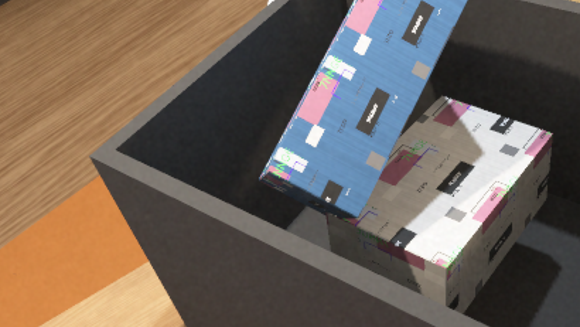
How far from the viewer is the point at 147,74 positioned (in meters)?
2.096

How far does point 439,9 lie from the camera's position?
521mm

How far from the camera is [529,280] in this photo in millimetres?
662

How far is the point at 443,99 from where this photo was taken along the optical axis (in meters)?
0.651

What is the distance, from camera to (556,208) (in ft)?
2.325

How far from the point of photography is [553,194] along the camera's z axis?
720mm
